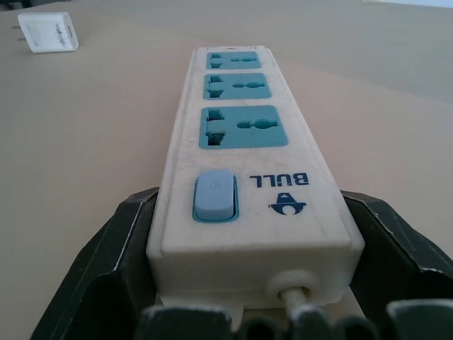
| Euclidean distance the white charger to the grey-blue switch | 340 millimeters |
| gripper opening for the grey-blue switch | 11 millimeters |
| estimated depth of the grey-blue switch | 74 millimeters |
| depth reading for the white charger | 306 millimeters |
